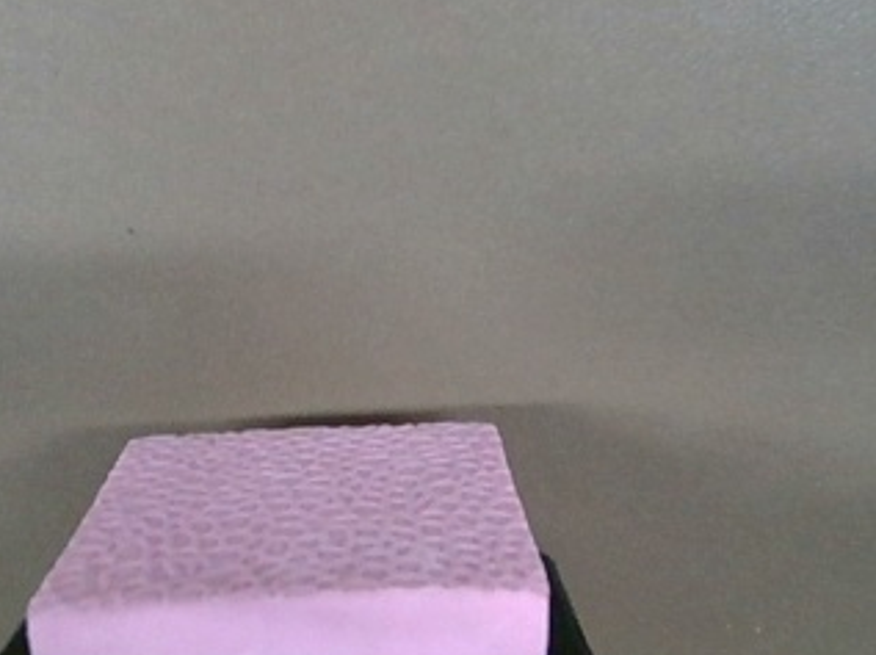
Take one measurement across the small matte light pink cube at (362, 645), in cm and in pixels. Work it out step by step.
Real span ≈ 5.9 cm
Edges: (31, 645), (545, 645)
Apparent span = 545 - 31 = 514 px
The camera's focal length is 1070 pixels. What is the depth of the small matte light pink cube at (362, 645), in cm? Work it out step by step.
Depth = focal length × real span / apparent span = 1070 × 5.9 / 514 = 12.3 cm
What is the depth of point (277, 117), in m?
0.198
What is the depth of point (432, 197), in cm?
19.9
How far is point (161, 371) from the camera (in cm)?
20.3
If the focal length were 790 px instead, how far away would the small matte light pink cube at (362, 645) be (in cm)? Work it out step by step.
Depth = focal length × real span / apparent span = 790 × 5.9 / 514 = 9.1 cm
